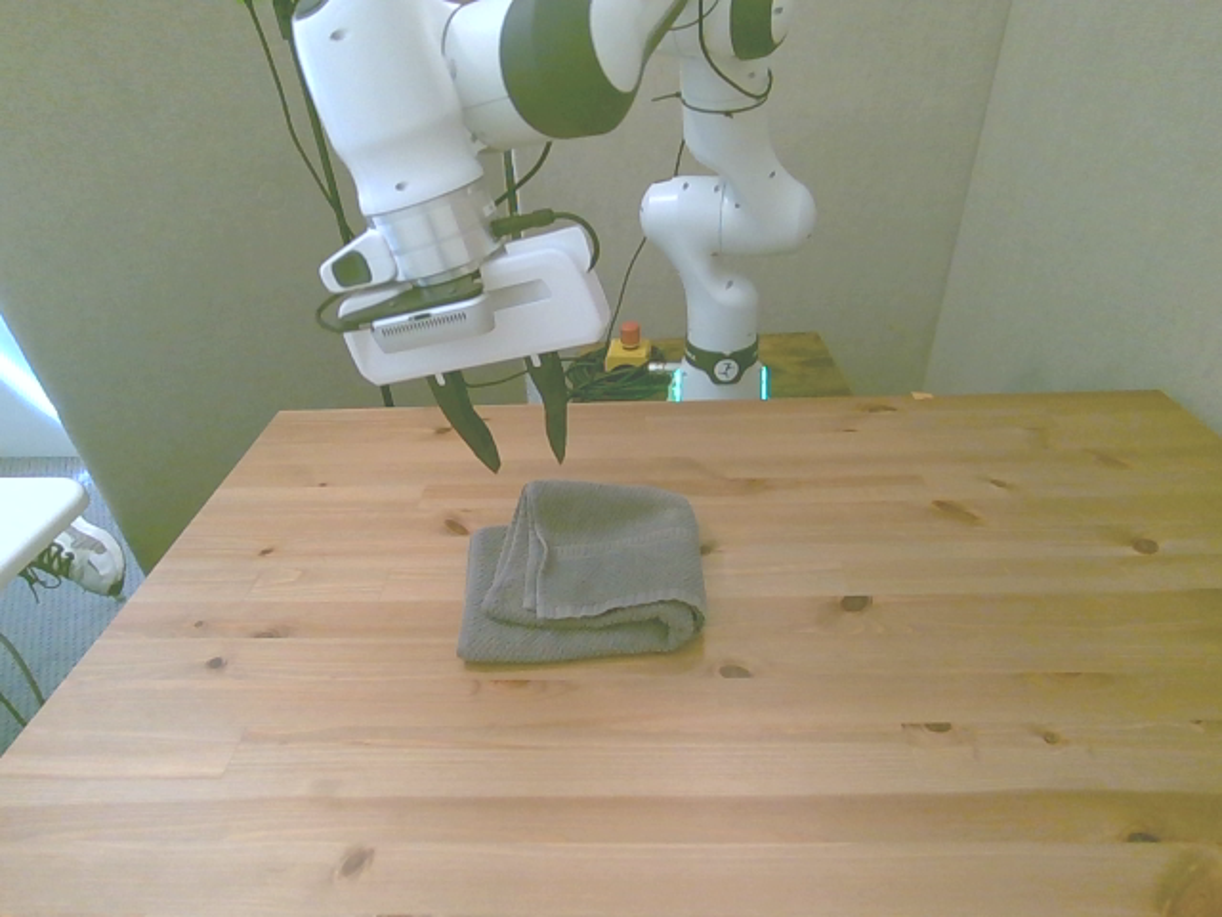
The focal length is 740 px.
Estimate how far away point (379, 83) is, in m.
0.442
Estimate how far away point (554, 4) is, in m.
0.445
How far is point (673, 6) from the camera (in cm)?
55.9
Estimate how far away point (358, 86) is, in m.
0.441
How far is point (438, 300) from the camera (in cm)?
54.0
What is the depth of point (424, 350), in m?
0.561
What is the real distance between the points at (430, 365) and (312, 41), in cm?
22.2
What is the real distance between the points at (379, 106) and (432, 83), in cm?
3.8
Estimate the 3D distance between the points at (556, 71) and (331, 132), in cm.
14.7
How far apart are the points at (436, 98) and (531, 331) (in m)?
0.161
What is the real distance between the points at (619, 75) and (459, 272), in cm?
16.5
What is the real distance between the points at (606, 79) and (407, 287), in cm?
19.6
